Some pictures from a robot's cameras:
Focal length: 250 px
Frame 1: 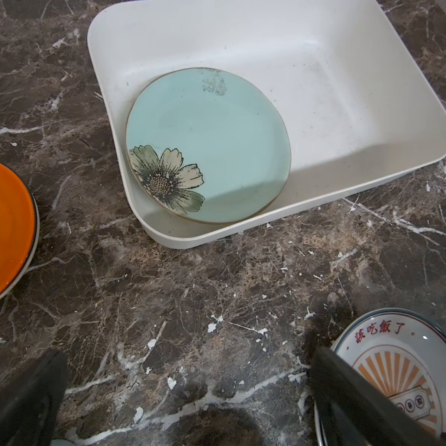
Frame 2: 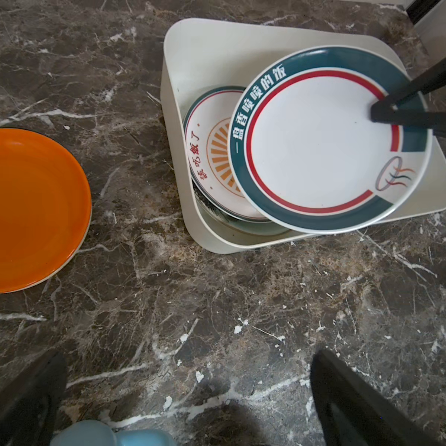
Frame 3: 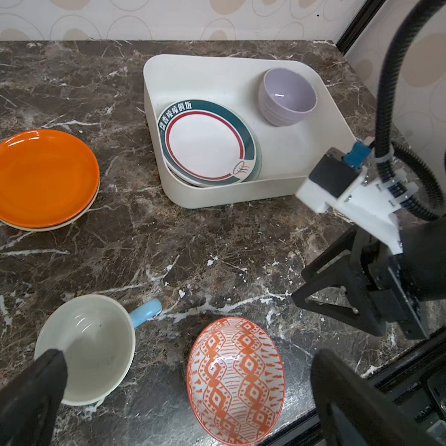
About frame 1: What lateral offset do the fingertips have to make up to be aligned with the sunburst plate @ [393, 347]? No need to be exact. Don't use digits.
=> Twenty-two centimetres to the right.
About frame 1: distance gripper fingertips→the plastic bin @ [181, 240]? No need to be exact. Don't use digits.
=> Twelve centimetres.
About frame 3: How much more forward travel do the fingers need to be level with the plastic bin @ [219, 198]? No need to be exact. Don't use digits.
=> Thirty centimetres.
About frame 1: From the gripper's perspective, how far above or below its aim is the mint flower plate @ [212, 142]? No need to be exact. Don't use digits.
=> Three centimetres up.
